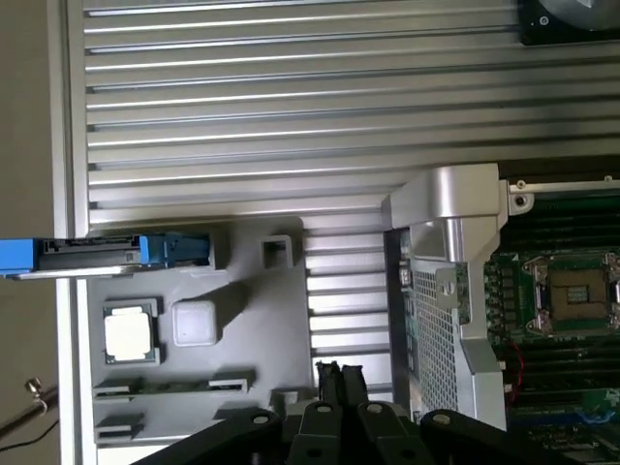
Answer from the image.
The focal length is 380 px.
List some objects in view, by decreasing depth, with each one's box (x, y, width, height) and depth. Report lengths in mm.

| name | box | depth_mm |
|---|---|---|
| gray plastic tray | [88, 218, 224, 222] | 372 |
| green motherboard | [484, 197, 136, 266] | 361 |
| CPU processor | [103, 298, 57, 67] | 357 |
| open computer server chassis | [383, 159, 237, 304] | 357 |

